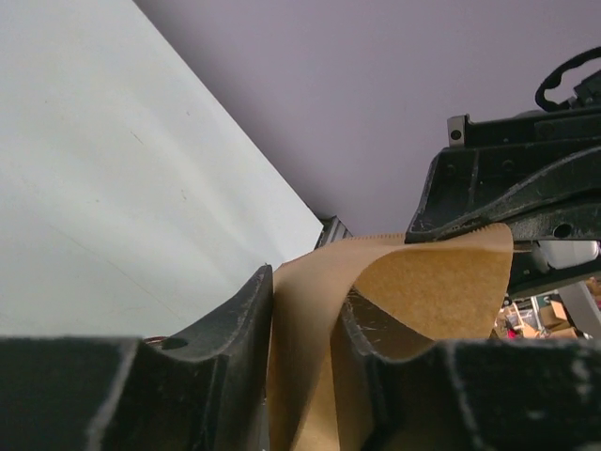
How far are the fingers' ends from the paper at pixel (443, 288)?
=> 72 mm
